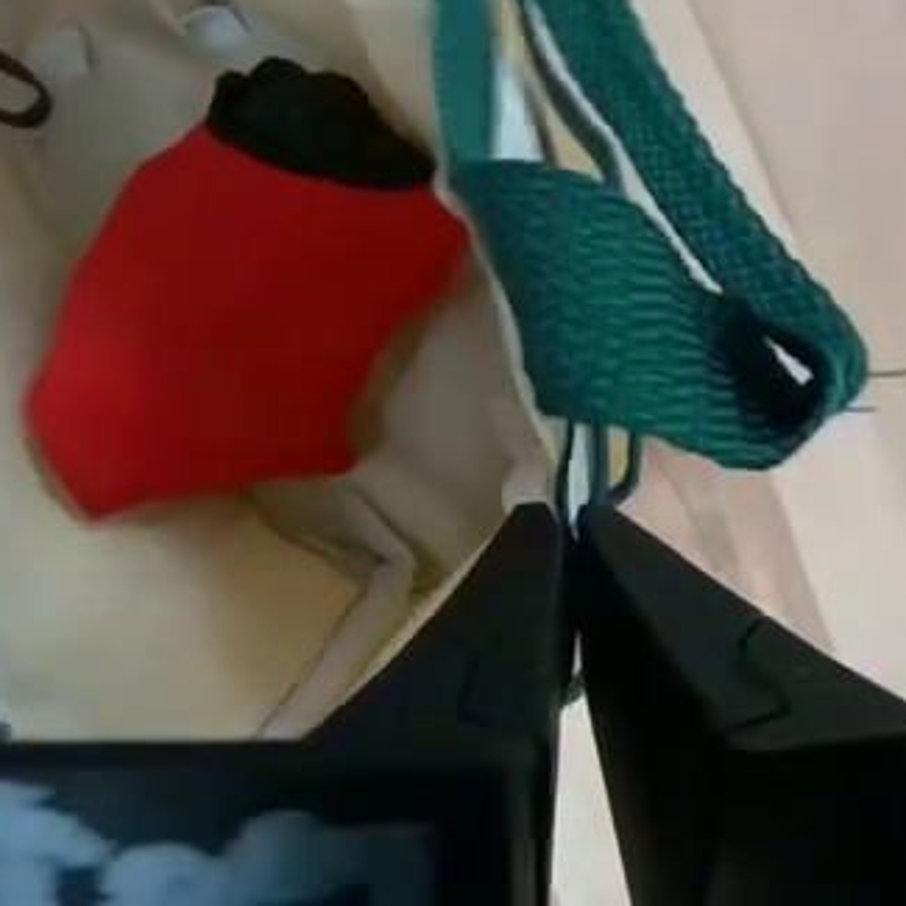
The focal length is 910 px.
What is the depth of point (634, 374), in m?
0.10
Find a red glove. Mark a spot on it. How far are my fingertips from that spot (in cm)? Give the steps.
Where the fingertips would meet: at (585, 555), depth ~ 10.9 cm
Red glove: at (238, 321), depth ~ 18.8 cm
Forward = object depth - fingertip depth = 18.8 - 10.9 = 7.9 cm
Right of the fingertips ~ -6.4 cm
Down from the fingertips ~ -3.5 cm
Distance = sqrt(forward**2 + right**2 + down**2) = sqrt(7.9**2 + (-6.4)**2 + (-3.5)**2) = 10.8 cm
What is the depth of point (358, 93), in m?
0.19
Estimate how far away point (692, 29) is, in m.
0.23
